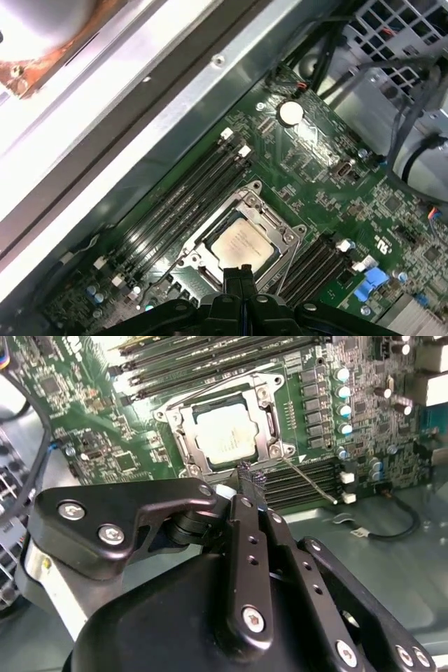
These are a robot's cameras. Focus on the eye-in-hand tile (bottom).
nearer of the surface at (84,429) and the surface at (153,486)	surface at (153,486)
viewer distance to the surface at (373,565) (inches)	7.6
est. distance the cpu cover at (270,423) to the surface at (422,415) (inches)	4.6
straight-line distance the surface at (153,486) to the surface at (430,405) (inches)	8.5
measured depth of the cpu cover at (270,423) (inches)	8.5
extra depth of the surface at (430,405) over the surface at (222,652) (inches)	5.6
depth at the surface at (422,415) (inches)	8.3
